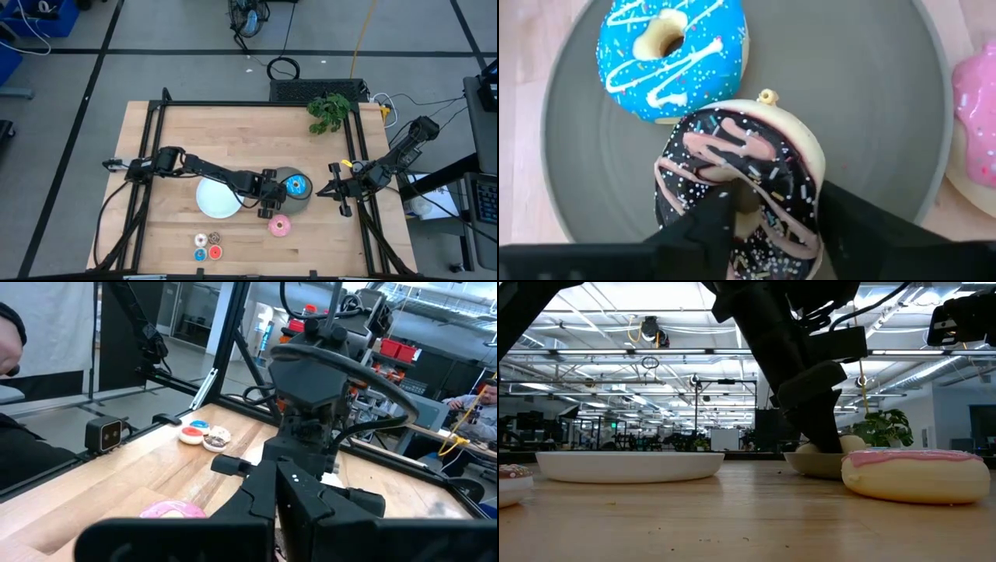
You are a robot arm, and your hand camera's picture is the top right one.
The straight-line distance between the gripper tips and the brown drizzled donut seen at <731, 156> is 1.2 inches.
